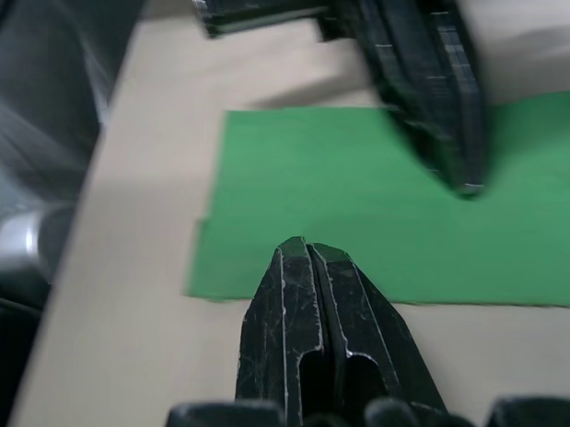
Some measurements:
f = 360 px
How do the spot at (120, 88) and the spot at (473, 215) compare, which is closer to the camera?
Answer: the spot at (473, 215)
distance the spot at (356, 187) and the spot at (120, 88)
Answer: 116 mm
the depth at the spot at (437, 169)?
Answer: 109 mm
The spot at (490, 201) or the spot at (147, 28): which one is nearer the camera?
Answer: the spot at (490, 201)
does the spot at (356, 187) sit closer to the lens than the spot at (31, 265) does
Answer: yes
I need the actual distance from the spot at (490, 201) to the spot at (437, 169), not the on-screen one.
Answer: 19 mm
Report the point-to-point distance between the spot at (147, 28) and the spot at (31, 265).
Answer: 203 mm
